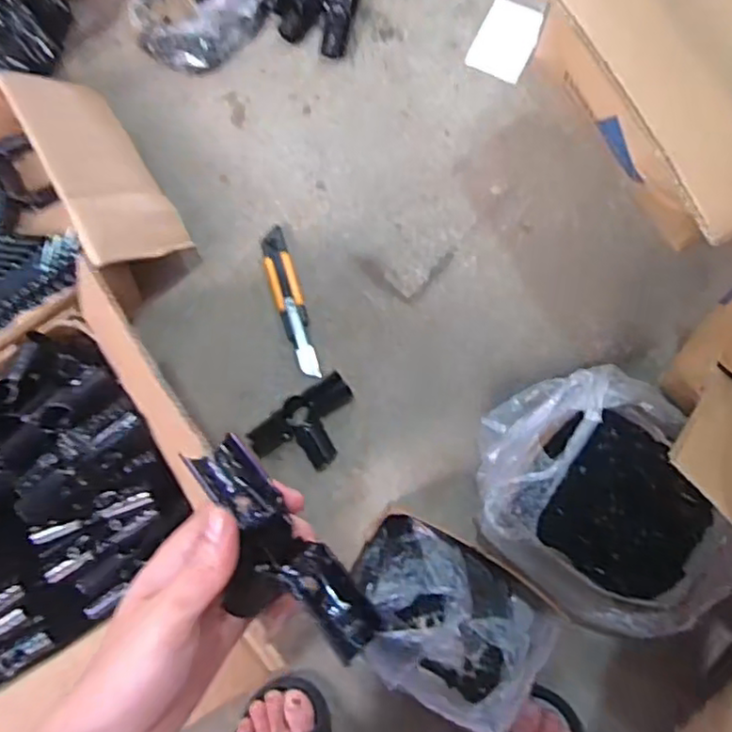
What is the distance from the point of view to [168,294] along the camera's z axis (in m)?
0.796

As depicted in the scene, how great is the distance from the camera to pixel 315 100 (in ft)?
2.703

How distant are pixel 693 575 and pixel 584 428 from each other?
7.61 inches

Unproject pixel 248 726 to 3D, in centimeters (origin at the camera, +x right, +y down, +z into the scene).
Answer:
(-12.7, 39.1, 70.0)

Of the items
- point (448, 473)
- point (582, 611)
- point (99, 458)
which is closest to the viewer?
point (99, 458)

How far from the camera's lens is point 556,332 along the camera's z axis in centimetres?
77.8

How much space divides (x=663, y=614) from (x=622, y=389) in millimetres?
224

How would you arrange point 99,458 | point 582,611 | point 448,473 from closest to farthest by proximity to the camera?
point 99,458
point 582,611
point 448,473

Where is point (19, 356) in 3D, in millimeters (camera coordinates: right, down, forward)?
(-358, -10, 657)

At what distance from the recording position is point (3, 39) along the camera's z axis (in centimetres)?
83.8

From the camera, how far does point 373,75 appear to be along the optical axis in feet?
2.724

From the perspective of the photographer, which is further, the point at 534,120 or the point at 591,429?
the point at 534,120

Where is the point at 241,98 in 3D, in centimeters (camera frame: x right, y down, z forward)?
(-16.1, -34.5, 83.5)

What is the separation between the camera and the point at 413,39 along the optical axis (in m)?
0.837

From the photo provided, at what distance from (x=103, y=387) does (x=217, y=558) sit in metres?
0.381

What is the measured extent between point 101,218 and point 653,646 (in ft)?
2.493

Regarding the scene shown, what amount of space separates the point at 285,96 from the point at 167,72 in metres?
0.163

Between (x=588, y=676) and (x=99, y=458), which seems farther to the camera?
(x=588, y=676)

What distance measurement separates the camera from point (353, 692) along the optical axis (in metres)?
0.727

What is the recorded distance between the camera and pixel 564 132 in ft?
2.634

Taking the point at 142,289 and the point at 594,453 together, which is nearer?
the point at 594,453

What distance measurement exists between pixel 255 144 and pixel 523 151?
333 mm

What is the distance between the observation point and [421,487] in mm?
759
